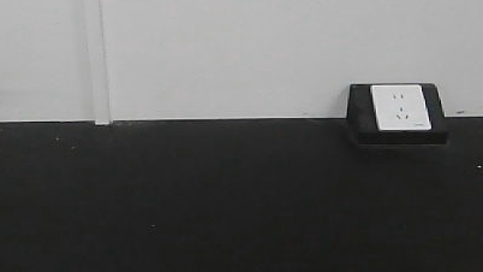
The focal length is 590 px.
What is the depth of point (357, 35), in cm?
99.2
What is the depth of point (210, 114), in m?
1.06
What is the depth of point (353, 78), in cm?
102.0
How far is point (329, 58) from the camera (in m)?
1.00
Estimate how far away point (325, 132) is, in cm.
101.7
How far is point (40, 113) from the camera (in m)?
1.05
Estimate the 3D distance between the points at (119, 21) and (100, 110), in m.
0.17
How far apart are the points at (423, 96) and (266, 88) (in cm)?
26.7
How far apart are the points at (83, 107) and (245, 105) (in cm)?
28.6
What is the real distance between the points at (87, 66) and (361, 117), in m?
0.47
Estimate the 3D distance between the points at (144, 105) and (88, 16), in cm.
19.0
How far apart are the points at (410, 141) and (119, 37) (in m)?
0.51
